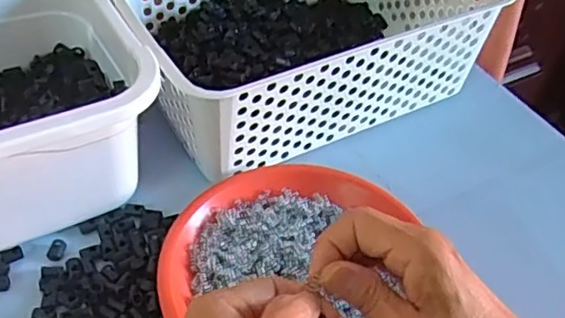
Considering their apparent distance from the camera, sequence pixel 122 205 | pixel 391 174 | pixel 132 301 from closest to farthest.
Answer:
1. pixel 132 301
2. pixel 122 205
3. pixel 391 174

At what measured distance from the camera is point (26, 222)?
0.43 meters

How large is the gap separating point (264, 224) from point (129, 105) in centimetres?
13.3

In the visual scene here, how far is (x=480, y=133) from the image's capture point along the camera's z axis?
54.8cm

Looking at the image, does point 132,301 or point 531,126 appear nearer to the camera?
point 132,301

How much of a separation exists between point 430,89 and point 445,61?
3.2cm

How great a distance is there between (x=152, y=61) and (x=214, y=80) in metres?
0.10

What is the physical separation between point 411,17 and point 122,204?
352 millimetres

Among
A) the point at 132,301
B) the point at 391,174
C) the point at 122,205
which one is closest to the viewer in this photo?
the point at 132,301

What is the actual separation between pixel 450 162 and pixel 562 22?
40.70 inches

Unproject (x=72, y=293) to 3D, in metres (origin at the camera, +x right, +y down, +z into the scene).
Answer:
(-0.145, 0.093, 0.414)

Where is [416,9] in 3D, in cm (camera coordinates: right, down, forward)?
(13.3, -14.9, 62.2)

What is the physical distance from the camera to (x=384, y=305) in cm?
31.1

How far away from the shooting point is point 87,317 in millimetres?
401

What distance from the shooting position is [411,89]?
1.766ft

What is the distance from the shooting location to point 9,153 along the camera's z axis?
359mm

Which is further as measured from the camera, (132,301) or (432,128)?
(432,128)

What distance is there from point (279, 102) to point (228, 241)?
0.357ft

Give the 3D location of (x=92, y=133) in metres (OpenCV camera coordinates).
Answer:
(-0.123, -0.016, 0.391)

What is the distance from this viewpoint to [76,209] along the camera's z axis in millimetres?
451

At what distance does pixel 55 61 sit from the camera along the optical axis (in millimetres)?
509

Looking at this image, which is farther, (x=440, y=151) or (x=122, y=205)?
(x=440, y=151)

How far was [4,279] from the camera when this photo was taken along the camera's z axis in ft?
1.37
